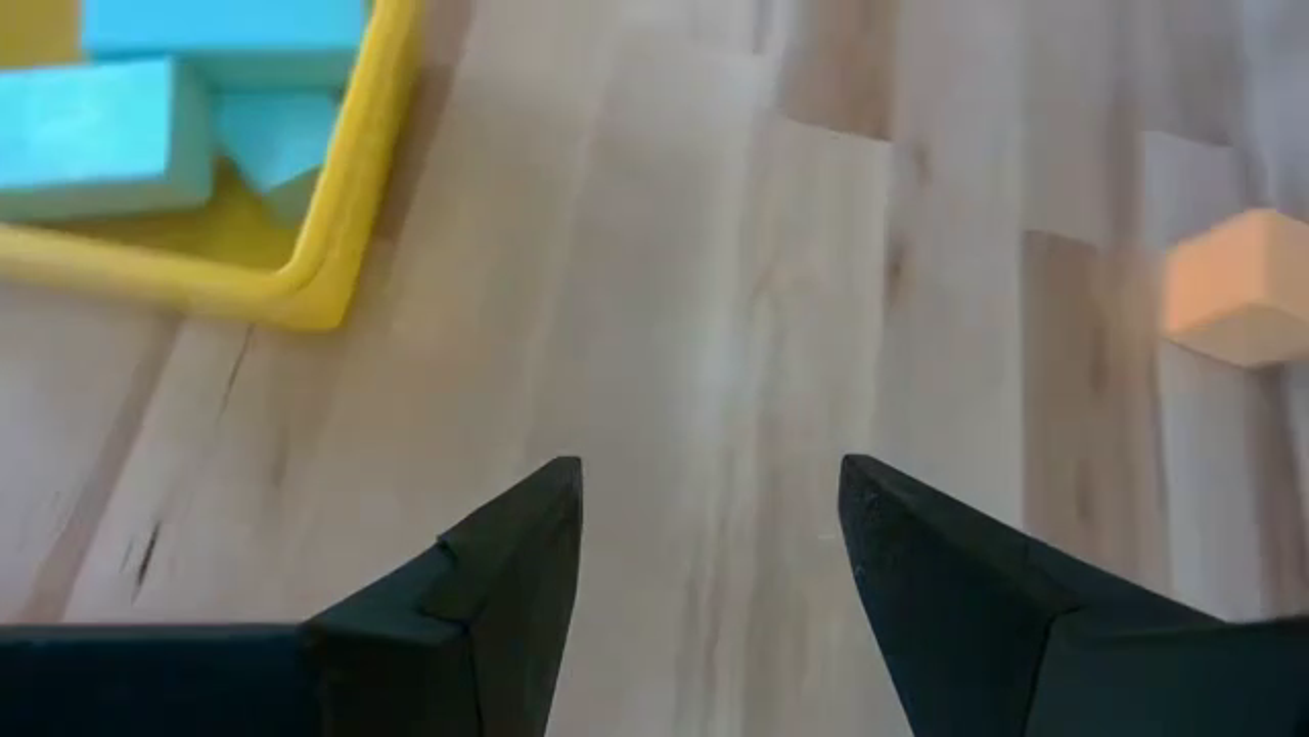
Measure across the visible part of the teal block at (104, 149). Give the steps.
Real size: about 3.3 cm
Edge pixels: (98, 63), (110, 214)
Size in pixels = sqrt((110 - 98)^2 + (214 - 63)^2) = 151 px
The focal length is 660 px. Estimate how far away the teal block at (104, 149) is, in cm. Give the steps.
Distance from the camera = focal length * real size / size in pixels = 660 * 3.3 / 151 = 14.4 cm
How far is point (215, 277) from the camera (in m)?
0.11
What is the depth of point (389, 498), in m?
0.16
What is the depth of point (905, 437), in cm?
18.0
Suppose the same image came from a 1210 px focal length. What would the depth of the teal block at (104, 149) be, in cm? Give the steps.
Distance from the camera = focal length * real size / size in pixels = 1210 * 3.3 / 151 = 26.4 cm
